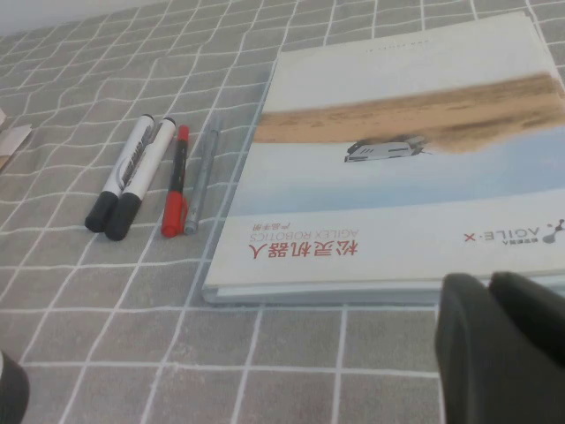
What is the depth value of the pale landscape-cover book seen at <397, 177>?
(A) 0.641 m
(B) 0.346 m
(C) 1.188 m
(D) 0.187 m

B

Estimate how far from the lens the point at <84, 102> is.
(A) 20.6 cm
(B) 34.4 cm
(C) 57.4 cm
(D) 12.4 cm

C

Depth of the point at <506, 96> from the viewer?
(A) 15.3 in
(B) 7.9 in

A

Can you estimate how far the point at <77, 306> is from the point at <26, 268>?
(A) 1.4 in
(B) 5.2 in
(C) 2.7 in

C

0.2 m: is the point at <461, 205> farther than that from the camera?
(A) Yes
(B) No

A

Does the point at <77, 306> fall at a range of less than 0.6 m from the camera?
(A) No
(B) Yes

B

